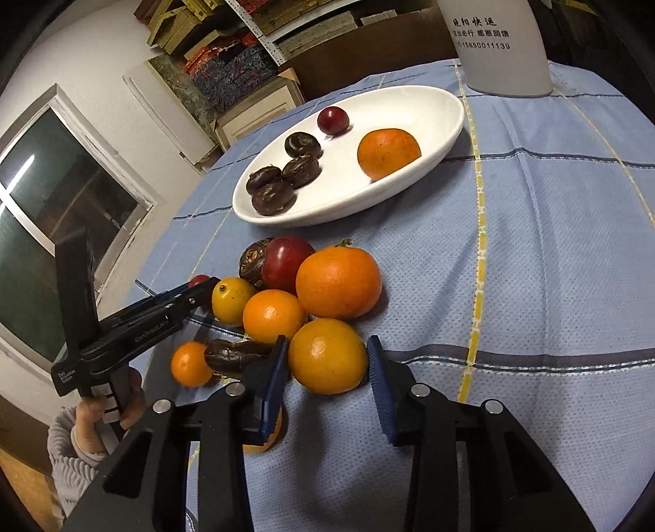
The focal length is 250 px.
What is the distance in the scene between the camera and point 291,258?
153 mm

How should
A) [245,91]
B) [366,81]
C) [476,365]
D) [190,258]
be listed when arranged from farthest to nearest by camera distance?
[245,91] → [366,81] → [190,258] → [476,365]

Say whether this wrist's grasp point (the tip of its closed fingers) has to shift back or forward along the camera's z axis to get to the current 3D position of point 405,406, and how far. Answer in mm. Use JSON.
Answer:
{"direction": "back", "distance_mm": 58}

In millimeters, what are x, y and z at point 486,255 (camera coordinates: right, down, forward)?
(88, -13, 122)

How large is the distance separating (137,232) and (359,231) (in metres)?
1.380

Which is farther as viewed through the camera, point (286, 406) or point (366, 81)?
point (366, 81)

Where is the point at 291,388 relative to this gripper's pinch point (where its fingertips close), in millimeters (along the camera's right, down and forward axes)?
(-24, 28, 10)

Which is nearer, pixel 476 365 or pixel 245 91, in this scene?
pixel 476 365

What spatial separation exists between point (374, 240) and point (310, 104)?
0.520 m

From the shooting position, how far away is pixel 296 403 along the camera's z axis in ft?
0.431

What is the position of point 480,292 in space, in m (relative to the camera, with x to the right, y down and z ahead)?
(0.078, 0.007, 0.113)

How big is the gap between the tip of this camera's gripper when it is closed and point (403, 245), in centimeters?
7.9

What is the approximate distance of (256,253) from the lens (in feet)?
0.635

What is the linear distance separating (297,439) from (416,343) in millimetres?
83

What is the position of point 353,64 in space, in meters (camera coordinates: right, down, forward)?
(0.100, -0.919, 0.787)

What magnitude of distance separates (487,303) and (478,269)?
0.070 feet

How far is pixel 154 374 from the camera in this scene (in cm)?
22.1

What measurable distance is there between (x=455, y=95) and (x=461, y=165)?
0.184 metres

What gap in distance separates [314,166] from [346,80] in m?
0.992

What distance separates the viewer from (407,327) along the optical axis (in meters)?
0.126

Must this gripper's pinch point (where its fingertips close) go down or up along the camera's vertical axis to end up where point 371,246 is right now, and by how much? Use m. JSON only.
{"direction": "up", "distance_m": 0.058}

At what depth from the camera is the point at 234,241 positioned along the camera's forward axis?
273mm

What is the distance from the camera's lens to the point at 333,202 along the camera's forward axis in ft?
0.495

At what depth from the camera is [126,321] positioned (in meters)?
0.136

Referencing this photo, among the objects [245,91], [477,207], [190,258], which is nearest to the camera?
[477,207]

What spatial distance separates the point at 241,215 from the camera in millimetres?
208
